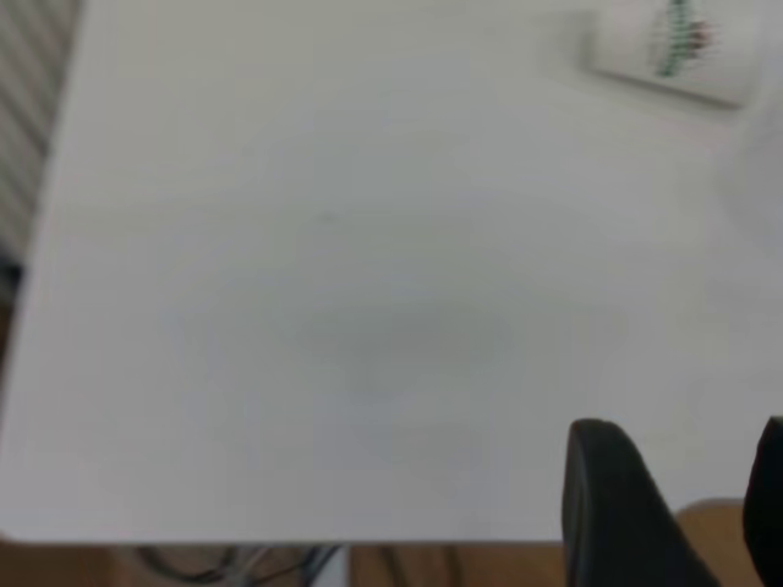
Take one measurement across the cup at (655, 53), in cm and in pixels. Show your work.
Real span ≈ 13.0 cm
Endpoints: (590, 53), (757, 53)
Apparent span = 757 - 590 = 167 px
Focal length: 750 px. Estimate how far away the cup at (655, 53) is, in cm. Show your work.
Distance = focal length × real span / apparent span = 750 × 13.0 / 167 = 58.4 cm
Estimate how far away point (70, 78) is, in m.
0.629
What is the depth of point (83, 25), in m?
0.655
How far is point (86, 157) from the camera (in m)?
0.594
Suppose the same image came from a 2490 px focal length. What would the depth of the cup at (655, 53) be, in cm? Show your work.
Distance = focal length × real span / apparent span = 2490 × 13.0 / 167 = 193.8 cm
